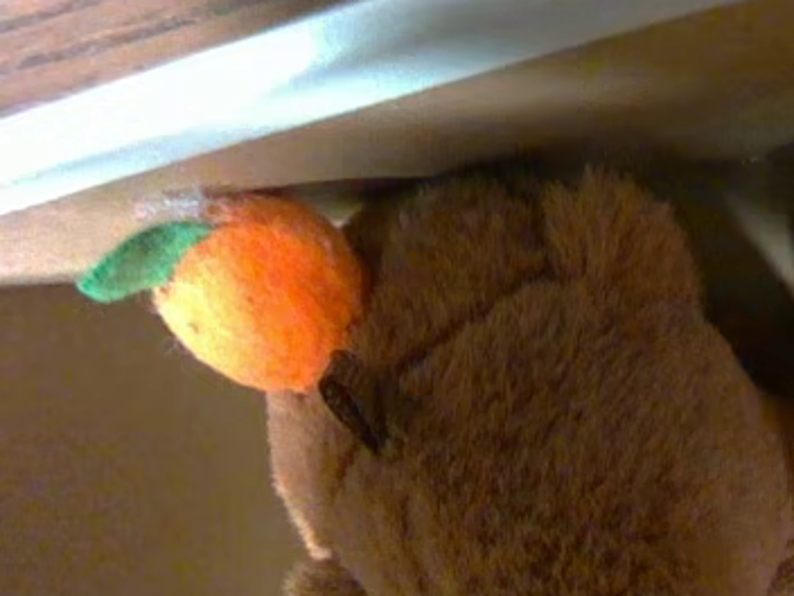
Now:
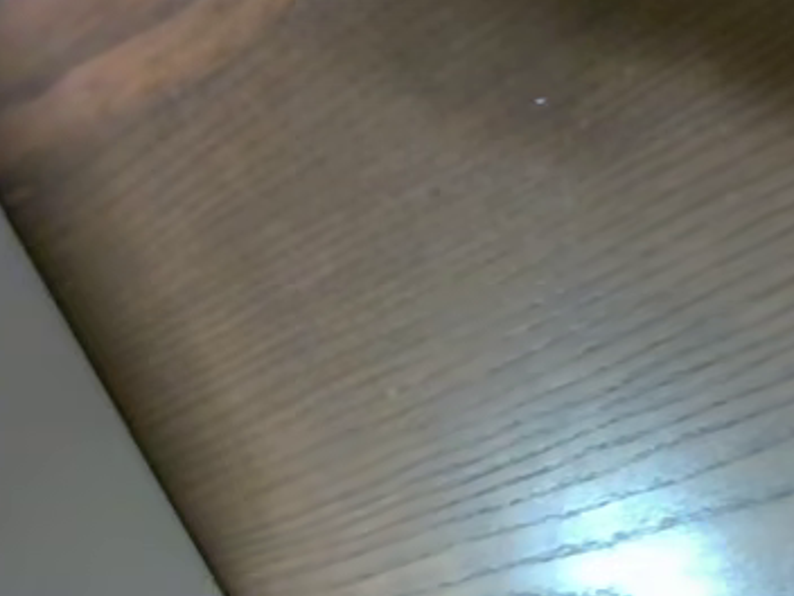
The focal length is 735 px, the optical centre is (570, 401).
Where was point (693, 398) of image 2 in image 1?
out of view
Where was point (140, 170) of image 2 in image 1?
out of view
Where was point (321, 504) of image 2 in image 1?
out of view
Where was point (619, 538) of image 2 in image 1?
out of view
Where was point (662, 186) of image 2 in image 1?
out of view
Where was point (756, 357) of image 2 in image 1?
out of view
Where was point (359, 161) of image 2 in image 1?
out of view
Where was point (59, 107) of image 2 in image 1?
out of view
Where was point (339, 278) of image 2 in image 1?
out of view
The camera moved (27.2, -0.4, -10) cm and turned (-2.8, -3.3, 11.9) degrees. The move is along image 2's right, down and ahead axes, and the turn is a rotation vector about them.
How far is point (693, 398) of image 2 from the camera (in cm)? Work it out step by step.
In image 1: out of view, so can't triangulate
Estimated depth ≈ 19.1 cm
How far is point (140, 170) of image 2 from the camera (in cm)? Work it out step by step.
In image 1: out of view, so can't triangulate
Estimated depth ≈ 20.4 cm
